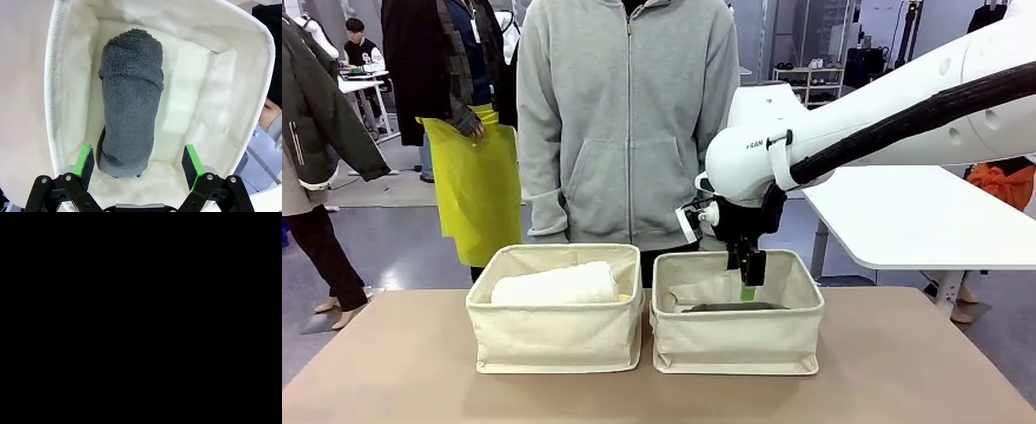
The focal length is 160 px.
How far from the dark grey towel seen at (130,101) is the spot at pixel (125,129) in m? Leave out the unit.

0.035

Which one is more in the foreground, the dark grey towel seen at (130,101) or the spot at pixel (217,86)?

dark grey towel seen at (130,101)

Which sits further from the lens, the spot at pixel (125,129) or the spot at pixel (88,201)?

spot at pixel (125,129)

